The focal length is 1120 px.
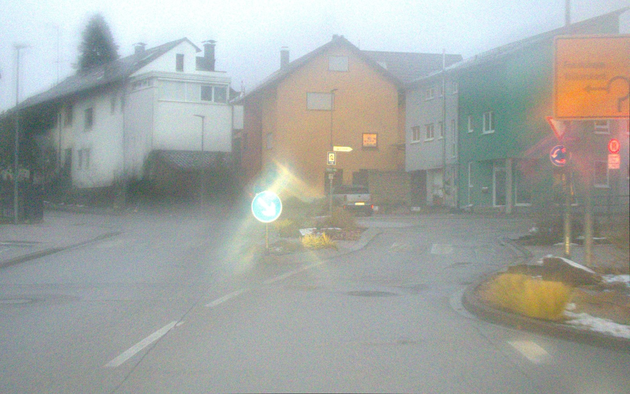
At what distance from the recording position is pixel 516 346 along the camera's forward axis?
10.8 meters

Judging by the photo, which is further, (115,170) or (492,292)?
(115,170)

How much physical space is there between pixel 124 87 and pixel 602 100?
5152 cm

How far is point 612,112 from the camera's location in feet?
51.7

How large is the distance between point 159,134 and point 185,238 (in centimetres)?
3934

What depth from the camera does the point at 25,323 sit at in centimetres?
1243

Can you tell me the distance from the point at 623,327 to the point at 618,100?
4.92 meters

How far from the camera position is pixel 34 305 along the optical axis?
14.1 metres

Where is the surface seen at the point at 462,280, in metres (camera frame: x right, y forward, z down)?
(2.15, 16.21, 1.25)

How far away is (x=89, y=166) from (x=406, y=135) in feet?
71.6

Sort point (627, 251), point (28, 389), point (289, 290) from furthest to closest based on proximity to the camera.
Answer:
point (289, 290), point (627, 251), point (28, 389)

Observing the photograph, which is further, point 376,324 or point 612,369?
point 376,324

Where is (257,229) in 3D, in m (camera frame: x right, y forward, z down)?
(-1.09, 21.82, 0.71)

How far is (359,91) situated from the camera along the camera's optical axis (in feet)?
253

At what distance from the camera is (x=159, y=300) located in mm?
14467

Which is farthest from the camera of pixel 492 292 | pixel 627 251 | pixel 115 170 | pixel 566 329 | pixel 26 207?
pixel 115 170

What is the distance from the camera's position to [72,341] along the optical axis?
35.3ft

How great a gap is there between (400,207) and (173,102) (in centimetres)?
1372

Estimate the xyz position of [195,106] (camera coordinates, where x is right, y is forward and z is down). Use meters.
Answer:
(-6.40, 61.33, -4.67)

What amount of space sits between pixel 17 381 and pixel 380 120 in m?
69.3

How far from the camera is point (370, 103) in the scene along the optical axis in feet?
254

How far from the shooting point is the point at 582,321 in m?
12.4

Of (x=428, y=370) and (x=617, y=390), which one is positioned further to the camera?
(x=428, y=370)
